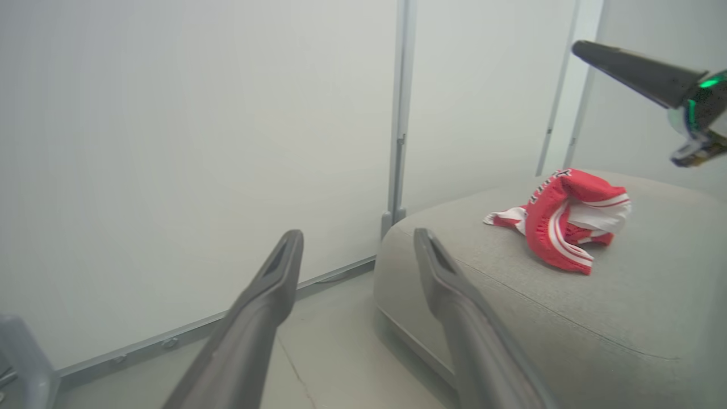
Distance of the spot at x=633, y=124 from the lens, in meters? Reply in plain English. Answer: Roughly 1.019 m.
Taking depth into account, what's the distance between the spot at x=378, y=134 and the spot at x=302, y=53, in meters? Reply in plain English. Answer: ~0.305 m
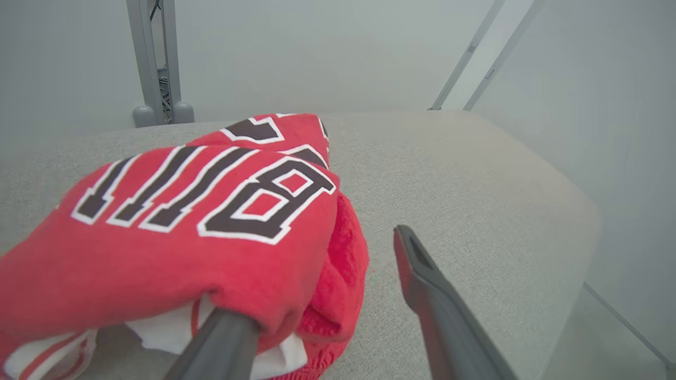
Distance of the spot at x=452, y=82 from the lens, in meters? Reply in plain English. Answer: Roughly 0.984 m.
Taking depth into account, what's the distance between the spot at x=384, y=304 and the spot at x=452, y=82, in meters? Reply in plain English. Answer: ~1.003 m
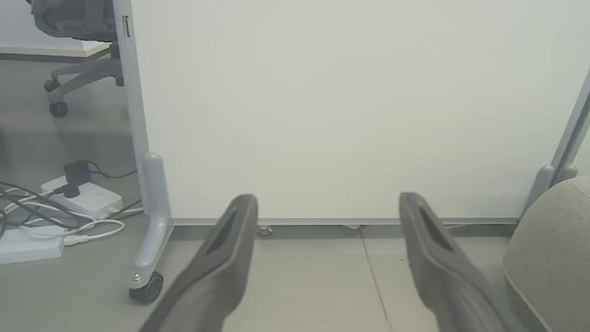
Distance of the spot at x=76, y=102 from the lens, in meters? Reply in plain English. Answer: Roughly 1.653 m.
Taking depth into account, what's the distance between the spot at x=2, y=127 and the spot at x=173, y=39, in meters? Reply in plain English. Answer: ~1.147 m
